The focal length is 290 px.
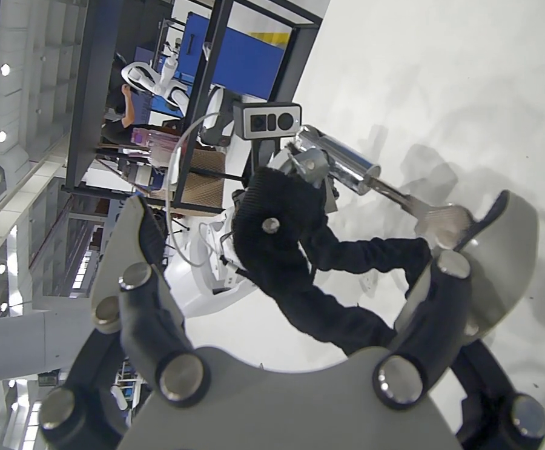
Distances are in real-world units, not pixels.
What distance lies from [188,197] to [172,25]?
4031 millimetres

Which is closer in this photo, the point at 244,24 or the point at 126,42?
the point at 244,24

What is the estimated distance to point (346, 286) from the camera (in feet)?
1.224

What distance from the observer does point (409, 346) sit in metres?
0.066

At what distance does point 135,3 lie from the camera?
445.1 cm

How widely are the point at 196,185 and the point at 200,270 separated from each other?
3.430ft

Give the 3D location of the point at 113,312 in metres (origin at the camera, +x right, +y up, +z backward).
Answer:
(-0.044, -0.024, -0.087)

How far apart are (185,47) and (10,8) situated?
16.371 ft

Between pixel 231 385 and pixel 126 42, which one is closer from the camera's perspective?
pixel 231 385

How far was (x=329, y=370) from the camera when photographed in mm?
63

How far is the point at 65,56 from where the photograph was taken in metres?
5.730

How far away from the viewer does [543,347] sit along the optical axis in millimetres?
182

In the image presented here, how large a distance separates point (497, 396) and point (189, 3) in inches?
230.86

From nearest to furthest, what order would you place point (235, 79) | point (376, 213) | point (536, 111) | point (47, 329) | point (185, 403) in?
point (185, 403)
point (536, 111)
point (376, 213)
point (47, 329)
point (235, 79)

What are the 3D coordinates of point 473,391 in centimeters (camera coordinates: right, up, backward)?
(5.5, -4.6, -7.8)

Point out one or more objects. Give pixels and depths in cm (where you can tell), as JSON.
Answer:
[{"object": "silver key", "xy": [430, 217]}, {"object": "shiny metal lock", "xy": [333, 160], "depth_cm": 16.2}]

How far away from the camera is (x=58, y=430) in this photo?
64 mm

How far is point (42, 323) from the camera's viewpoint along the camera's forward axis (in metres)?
0.481
